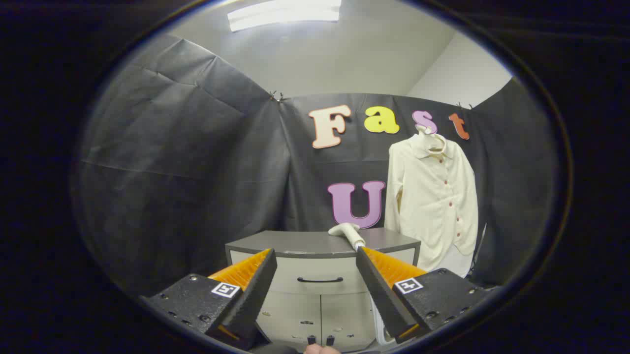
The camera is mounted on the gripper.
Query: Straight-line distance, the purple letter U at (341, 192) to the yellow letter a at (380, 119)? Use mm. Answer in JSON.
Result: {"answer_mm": 628}
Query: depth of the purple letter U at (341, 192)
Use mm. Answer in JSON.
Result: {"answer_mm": 910}
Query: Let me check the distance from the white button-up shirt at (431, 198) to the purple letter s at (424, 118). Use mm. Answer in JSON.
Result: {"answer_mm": 845}
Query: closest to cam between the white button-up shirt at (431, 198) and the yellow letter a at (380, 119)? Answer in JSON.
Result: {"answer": "white button-up shirt"}
